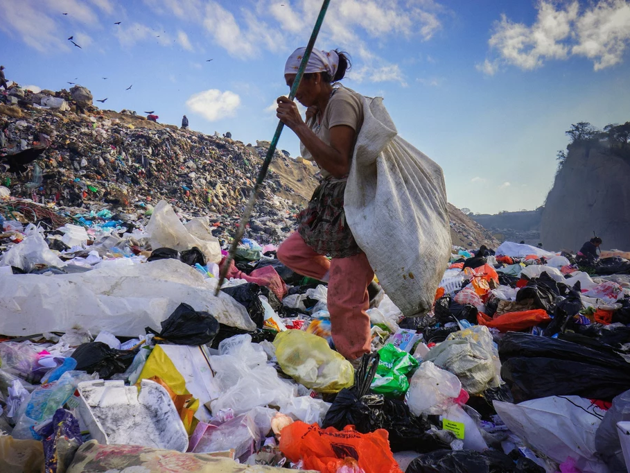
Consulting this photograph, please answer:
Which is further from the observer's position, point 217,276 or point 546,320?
point 217,276

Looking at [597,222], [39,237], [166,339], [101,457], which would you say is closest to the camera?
[101,457]

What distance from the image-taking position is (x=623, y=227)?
2210 cm

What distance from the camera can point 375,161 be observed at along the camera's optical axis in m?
1.77

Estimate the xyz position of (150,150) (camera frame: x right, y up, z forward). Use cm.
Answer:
(-541, 285, 1289)

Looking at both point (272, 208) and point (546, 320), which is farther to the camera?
point (272, 208)

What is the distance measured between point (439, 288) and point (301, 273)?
2061 millimetres

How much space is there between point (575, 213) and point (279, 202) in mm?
21419

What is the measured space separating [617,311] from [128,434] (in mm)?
3469

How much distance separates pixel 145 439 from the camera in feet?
4.22

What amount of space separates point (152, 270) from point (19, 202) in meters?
5.22

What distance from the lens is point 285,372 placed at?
1886 millimetres

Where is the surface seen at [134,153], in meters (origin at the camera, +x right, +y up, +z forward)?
(-5.72, 2.63, 12.41)

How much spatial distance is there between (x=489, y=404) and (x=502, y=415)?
38 centimetres

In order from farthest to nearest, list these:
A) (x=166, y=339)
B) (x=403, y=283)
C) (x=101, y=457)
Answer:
1. (x=166, y=339)
2. (x=403, y=283)
3. (x=101, y=457)

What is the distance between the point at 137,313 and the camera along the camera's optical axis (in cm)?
218

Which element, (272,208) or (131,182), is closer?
(131,182)

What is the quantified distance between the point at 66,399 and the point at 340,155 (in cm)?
143

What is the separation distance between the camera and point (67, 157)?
10.5m

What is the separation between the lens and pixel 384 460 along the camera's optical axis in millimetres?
1175

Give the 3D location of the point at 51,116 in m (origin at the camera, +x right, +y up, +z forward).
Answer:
(-7.71, 3.51, 11.57)

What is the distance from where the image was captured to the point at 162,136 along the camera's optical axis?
45.7 feet

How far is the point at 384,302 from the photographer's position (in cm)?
345
